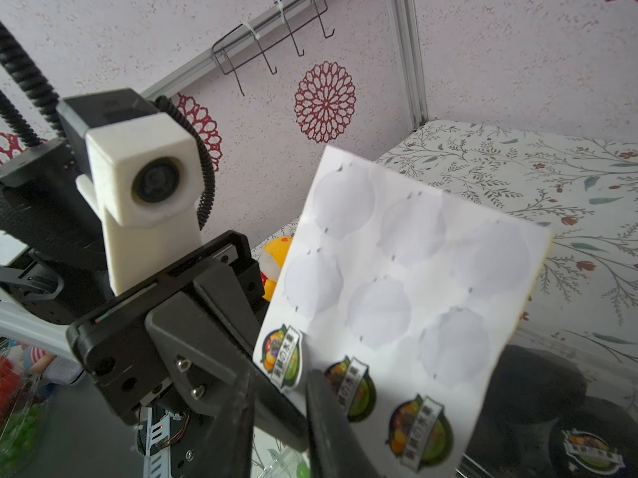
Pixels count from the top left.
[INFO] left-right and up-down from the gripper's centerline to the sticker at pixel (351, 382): Right: 2 cm, up: 1 cm.
